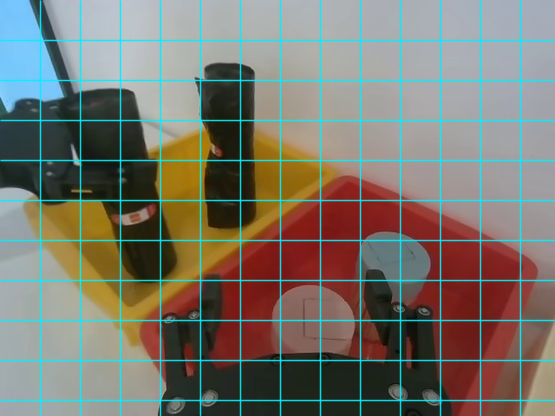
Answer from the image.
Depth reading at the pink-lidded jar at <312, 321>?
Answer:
0.197 meters
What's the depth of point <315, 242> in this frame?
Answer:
0.329 meters
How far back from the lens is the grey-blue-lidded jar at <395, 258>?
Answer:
0.238 meters
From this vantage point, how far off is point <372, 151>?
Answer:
0.333 meters
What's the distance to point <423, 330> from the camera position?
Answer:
0.137 meters
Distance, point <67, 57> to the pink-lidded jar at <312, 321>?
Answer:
0.727 meters
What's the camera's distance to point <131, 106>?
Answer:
0.223 meters
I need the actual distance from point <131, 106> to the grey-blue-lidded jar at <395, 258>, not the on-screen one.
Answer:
0.207 meters
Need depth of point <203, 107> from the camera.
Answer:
0.293 meters
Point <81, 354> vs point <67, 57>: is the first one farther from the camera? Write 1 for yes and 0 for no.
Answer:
0
